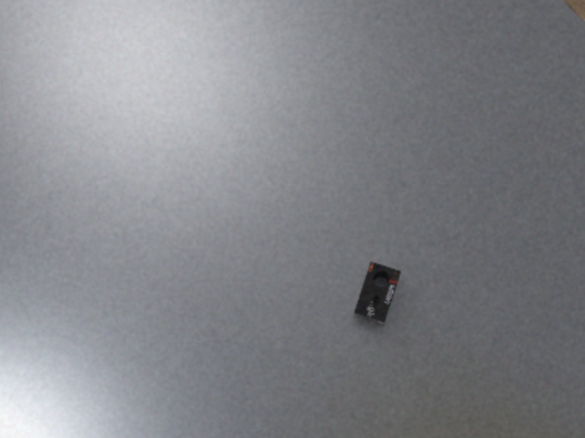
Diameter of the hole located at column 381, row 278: 1.9 cm
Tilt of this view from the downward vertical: 12°
